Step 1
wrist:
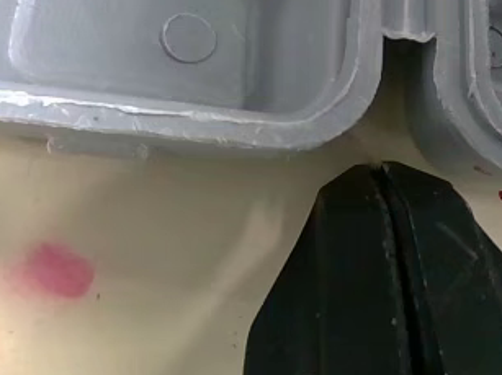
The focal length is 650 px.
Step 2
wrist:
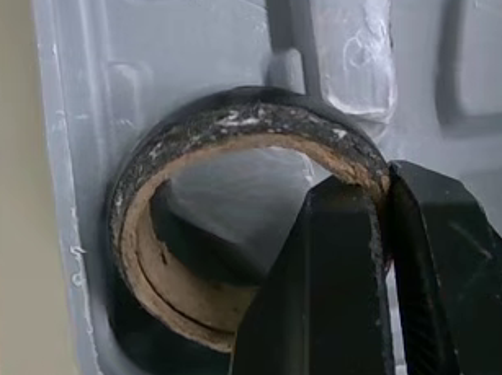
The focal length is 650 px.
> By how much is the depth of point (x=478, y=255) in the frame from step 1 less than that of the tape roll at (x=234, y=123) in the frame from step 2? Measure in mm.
30
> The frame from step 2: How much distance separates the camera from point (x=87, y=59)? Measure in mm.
102
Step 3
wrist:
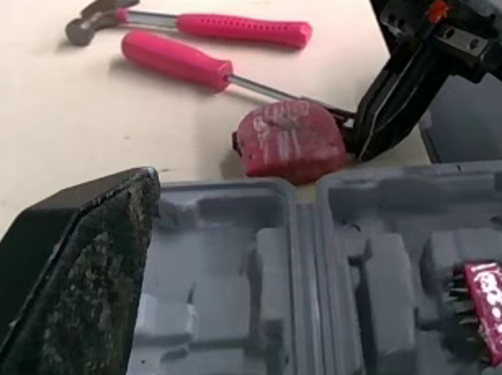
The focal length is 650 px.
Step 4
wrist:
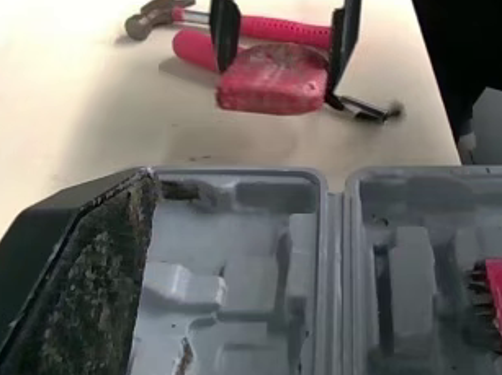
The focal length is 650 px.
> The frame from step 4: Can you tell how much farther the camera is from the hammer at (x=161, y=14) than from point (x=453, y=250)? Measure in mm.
209
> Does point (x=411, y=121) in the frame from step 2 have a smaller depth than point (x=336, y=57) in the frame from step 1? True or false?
False.
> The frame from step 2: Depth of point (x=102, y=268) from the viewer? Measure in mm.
100
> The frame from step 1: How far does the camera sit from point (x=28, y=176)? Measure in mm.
93
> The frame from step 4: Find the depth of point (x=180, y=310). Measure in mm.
293
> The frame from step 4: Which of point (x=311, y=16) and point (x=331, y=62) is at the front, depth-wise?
point (x=331, y=62)
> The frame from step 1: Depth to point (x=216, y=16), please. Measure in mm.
96
